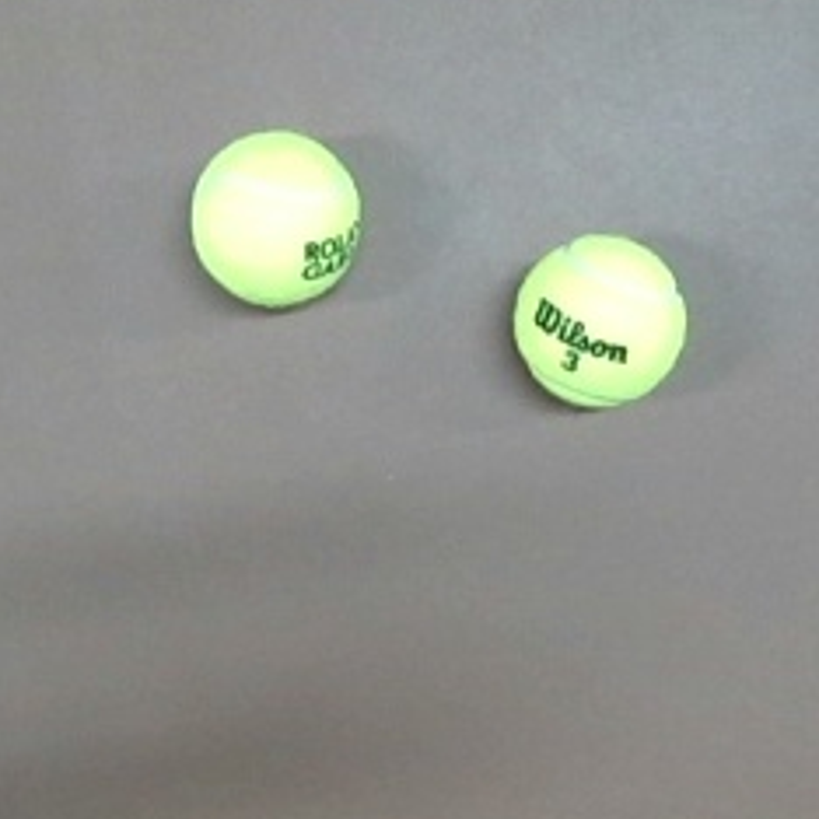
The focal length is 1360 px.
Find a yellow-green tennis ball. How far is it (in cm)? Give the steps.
Position in the image: (274, 197)
Opposite edges: (276, 131), (276, 306)
Apparent size = 306 - 131 = 175 px
Real size ≈ 6.7 cm
Distance from the camera = focal length * real size / apparent size = 1360 * 6.7 / 175 = 52.1 cm
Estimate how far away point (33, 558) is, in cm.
60.1
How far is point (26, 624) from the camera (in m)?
0.607
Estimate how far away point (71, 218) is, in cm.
57.4
